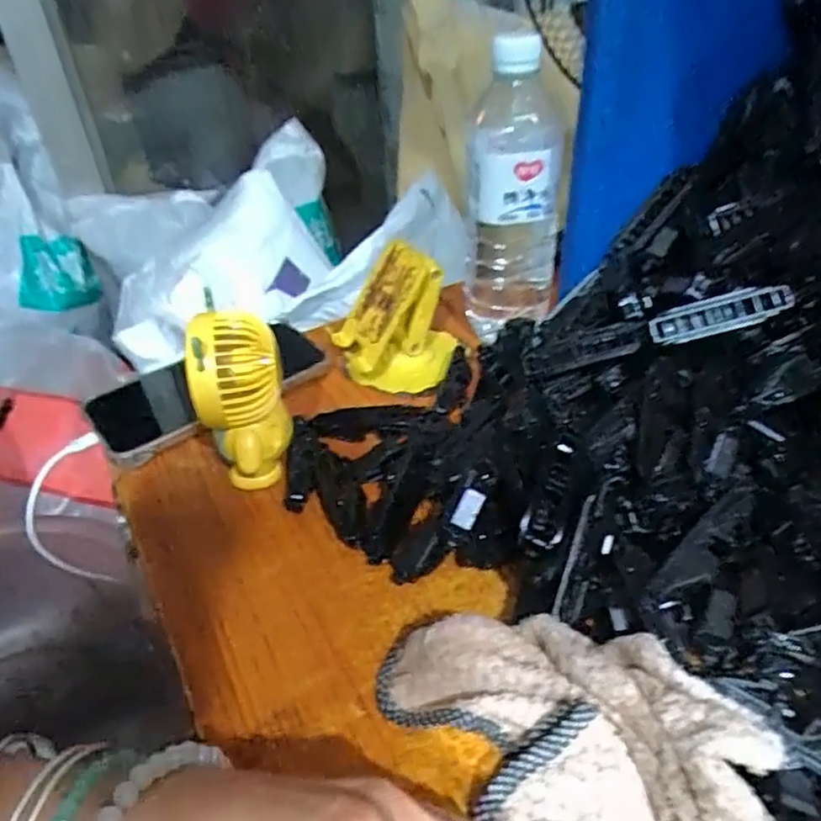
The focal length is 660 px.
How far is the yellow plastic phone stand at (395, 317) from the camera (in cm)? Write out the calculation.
Opposite edges: (433, 259), (357, 383)
True span ≈ 10.6 cm
Span in pixels = √((433 − 357)² + (383 − 259)²) = 145 px
Distance from the camera = focal length × true span ÷ span in pixels = 660 × 10.6 ÷ 145 = 48.2 cm
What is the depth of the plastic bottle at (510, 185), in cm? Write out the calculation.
Opposite edges: (517, 29), (513, 318)
True span ≈ 21.3 cm
Span in pixels = √((517 − 513)² + (318 − 29)²) = 289 px
Distance from the camera = focal length × true span ÷ span in pixels = 660 × 21.3 ÷ 289 = 48.6 cm
